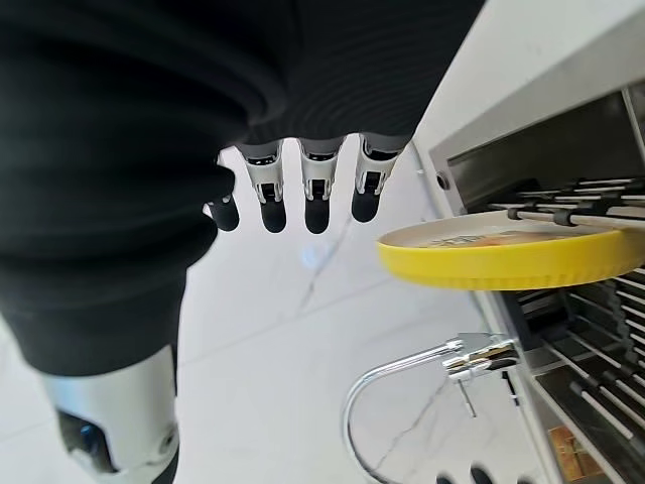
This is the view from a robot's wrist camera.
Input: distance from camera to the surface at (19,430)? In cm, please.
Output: approx. 66.5 cm
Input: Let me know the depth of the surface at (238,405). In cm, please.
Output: approx. 72.2 cm
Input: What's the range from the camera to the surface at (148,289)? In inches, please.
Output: approx. 2.4 in
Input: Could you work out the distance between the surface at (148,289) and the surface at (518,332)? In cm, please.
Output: approx. 48.4 cm
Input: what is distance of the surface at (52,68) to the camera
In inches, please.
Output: approx. 1.6 in
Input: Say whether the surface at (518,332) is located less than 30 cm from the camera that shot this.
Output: no
